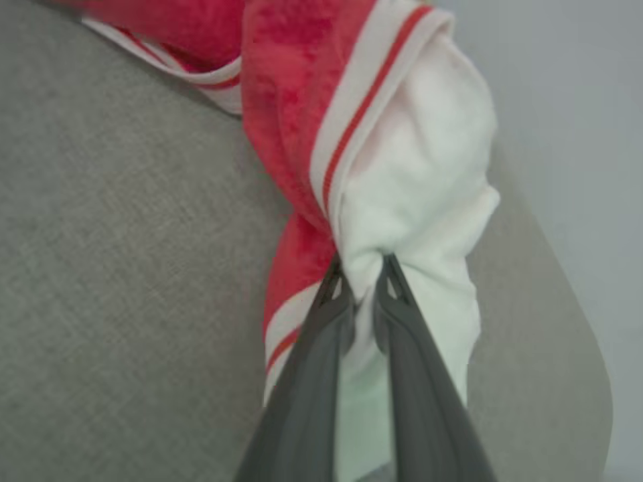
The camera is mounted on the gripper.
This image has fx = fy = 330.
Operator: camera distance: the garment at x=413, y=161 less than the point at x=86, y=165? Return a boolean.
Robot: True
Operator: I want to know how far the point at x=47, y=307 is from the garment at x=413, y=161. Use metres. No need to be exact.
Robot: 0.12 metres
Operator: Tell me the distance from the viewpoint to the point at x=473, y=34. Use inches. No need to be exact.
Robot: 15 inches
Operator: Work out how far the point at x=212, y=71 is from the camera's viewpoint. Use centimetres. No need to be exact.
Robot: 14 centimetres
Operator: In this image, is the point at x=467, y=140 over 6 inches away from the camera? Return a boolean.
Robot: False
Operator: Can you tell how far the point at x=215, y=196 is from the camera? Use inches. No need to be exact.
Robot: 6 inches
